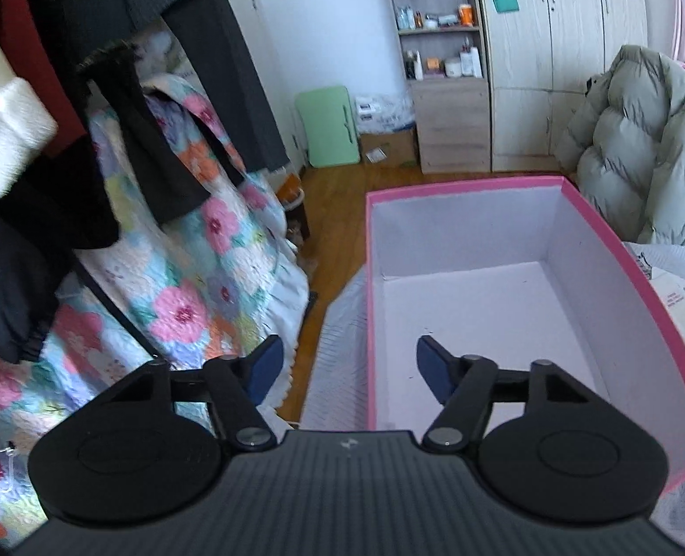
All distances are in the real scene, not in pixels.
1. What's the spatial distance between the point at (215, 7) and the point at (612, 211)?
As the crow flies, the point at (215, 7) to the point at (612, 211) is 1.253 m.
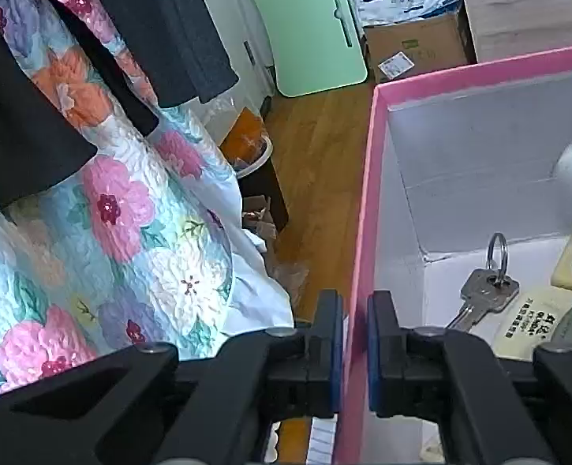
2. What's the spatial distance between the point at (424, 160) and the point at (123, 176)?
As the crow flies, the point at (424, 160) to the point at (123, 176) is 0.733 m.
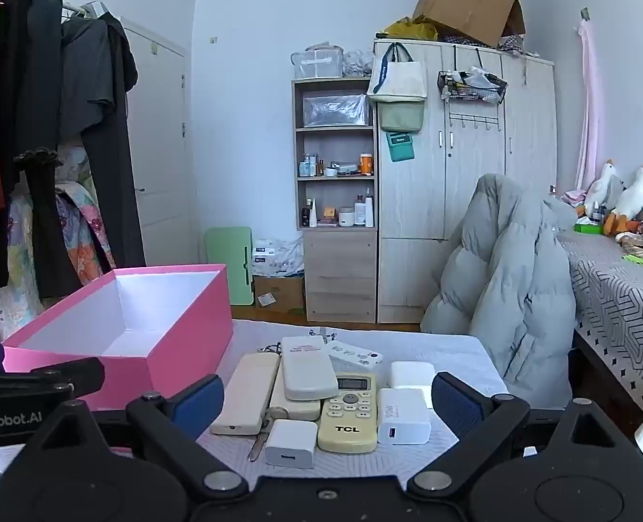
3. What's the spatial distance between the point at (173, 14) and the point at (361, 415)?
As the crow flies, the point at (173, 14) to the point at (361, 415) is 2.769 m.
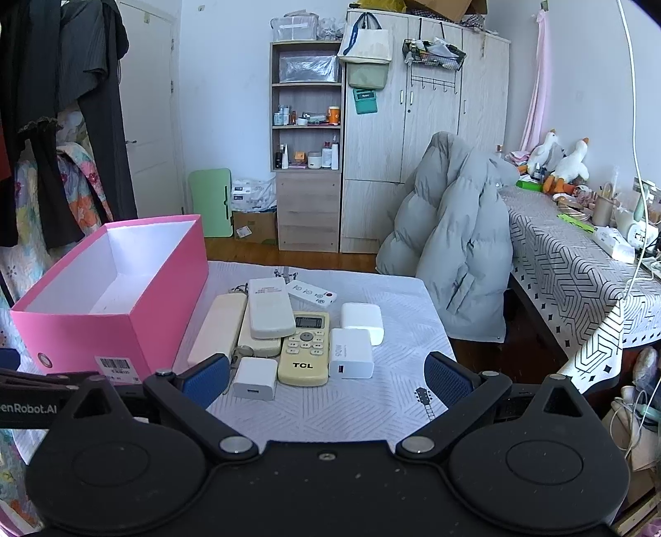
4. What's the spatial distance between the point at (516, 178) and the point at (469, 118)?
As the crow flies, the point at (516, 178) to the point at (469, 118) is 1.106 m.
